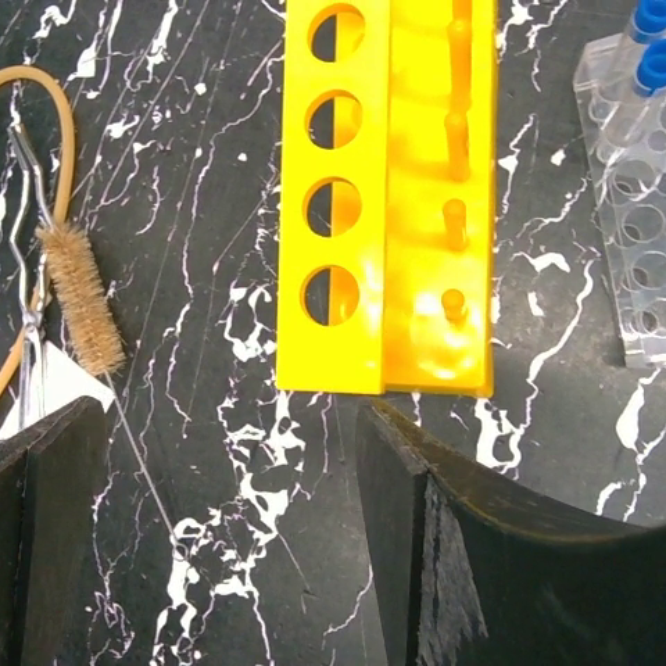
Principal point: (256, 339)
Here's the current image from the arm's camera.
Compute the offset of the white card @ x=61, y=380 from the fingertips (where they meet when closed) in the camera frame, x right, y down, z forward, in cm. (-10.9, 0.7, 21.0)
